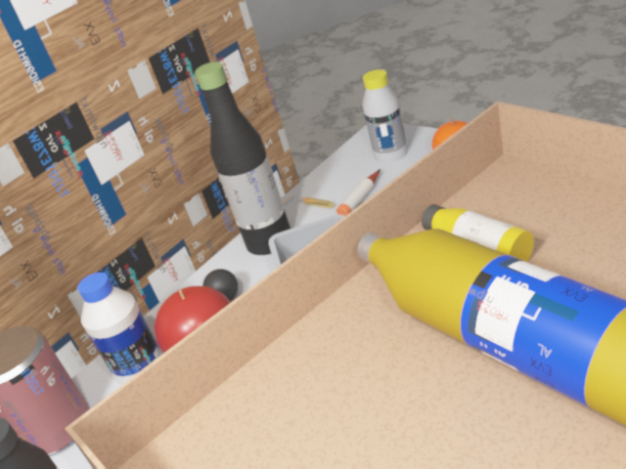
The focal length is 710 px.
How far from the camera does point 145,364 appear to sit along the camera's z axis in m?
0.722

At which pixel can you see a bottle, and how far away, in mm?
[116, 327], 686 mm

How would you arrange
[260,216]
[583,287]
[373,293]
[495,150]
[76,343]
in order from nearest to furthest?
[583,287], [373,293], [260,216], [495,150], [76,343]

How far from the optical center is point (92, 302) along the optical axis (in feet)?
2.229

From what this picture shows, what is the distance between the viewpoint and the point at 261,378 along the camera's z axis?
0.690 meters

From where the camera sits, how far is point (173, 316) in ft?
2.251

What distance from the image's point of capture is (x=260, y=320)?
0.706 metres

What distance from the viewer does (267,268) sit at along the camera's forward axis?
834 mm

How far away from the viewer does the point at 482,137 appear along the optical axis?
2.814 feet

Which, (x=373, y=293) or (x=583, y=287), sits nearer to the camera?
(x=583, y=287)

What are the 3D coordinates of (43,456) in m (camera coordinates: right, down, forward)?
(-0.201, 0.166, 0.530)

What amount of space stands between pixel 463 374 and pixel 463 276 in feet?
0.301

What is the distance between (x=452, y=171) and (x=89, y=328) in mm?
441

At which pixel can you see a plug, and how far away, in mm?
(317, 202), 904 mm

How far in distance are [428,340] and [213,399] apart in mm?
213

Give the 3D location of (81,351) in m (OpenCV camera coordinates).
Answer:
(-0.333, 0.168, 1.022)

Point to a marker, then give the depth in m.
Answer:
(357, 194), 0.884 m

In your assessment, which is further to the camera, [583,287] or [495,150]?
[495,150]

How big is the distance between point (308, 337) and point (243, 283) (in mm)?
135

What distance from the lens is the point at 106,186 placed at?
38.99 inches
